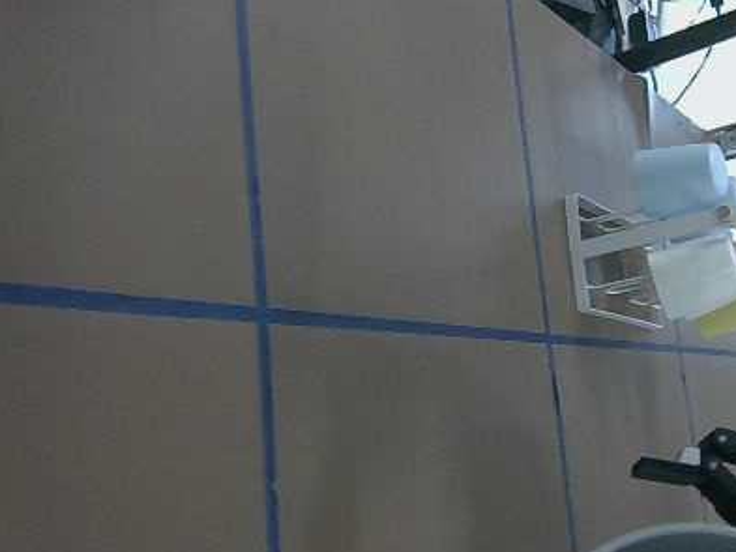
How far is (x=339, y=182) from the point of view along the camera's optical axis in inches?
24.89

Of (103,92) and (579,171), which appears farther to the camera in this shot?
(579,171)

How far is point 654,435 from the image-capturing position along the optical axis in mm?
1028

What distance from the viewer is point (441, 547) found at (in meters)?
0.644

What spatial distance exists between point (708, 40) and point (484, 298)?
0.792 metres

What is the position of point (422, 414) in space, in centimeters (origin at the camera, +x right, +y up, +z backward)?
(4.1, -10.5, -65.7)

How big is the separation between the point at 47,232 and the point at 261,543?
210mm

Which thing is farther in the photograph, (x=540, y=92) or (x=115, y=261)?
(x=540, y=92)

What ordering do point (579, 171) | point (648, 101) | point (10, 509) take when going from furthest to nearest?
1. point (648, 101)
2. point (579, 171)
3. point (10, 509)

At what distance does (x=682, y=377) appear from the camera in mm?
1150

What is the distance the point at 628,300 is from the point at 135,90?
0.715m

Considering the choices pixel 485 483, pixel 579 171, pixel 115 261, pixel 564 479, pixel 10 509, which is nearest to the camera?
pixel 10 509

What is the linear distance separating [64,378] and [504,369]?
433 mm

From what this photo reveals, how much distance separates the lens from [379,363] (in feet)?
2.057

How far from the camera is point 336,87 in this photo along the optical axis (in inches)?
25.58

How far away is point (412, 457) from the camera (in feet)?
2.094

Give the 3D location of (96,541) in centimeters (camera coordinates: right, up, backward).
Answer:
(-12.8, -12.6, -42.8)

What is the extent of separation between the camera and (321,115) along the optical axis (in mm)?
629

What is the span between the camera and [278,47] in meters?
0.606

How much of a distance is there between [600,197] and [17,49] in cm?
74.3

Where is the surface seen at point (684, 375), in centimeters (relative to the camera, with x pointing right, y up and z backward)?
(43.2, -13.6, -115.9)

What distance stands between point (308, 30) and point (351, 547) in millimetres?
361
